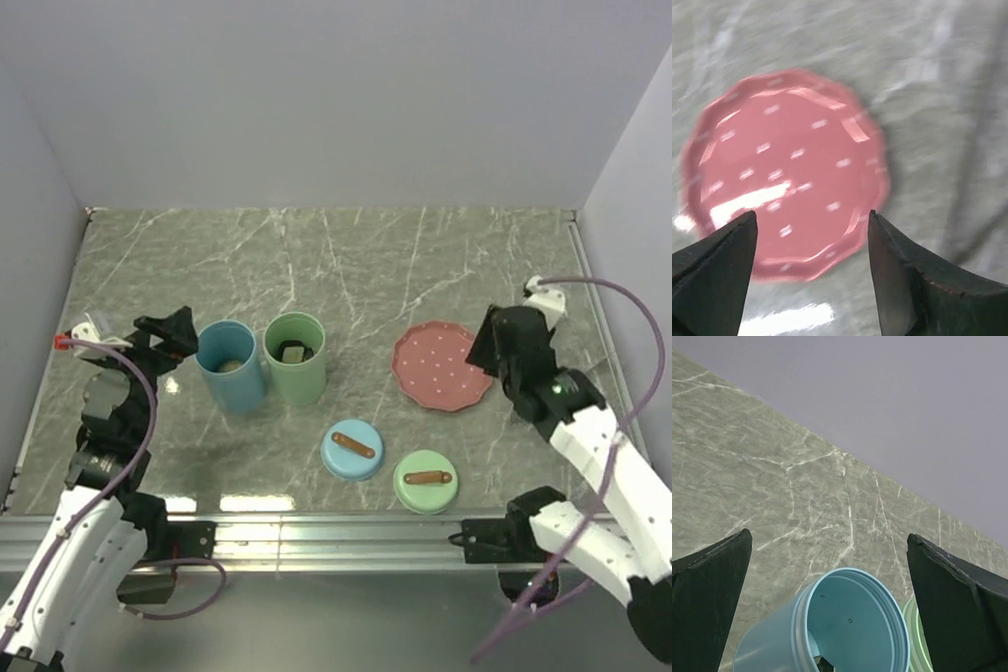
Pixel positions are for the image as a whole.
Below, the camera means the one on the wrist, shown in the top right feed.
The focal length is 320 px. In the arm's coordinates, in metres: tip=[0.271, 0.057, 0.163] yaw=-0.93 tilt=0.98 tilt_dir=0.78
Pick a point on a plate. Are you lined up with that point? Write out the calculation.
Plate: pixel (787, 161)
Where the gripper would land if lowered straight down: (851, 214)
Error right in the image ≈ -0.061 m
Error up in the image ≈ 0.049 m
Image right, in the arm's axes = (cos(yaw), sin(yaw)) = (cos(-0.93), sin(-0.93)) = (0.598, -0.802)
Image up, in the arm's axes = (-sin(yaw), cos(yaw)) = (0.802, 0.598)
Move = error right × image right + error up × image up = -0.061 × (0.598, -0.802) + 0.049 × (0.802, 0.598) = (0.003, 0.078) m
Goal = tip + move = (0.271, 0.057) + (0.003, 0.078) = (0.274, 0.135) m
Length of the move = √(0.003² + 0.078²) = 0.078 m
Lined up (within 0.02 m)? 0.078 ≥ 0.02, so no
